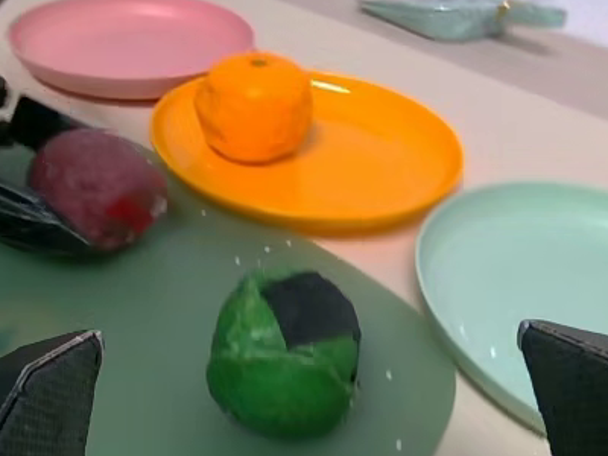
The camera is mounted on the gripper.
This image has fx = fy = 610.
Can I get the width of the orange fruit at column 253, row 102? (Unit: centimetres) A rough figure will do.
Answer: 7cm
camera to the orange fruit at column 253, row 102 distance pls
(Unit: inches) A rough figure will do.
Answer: 13in
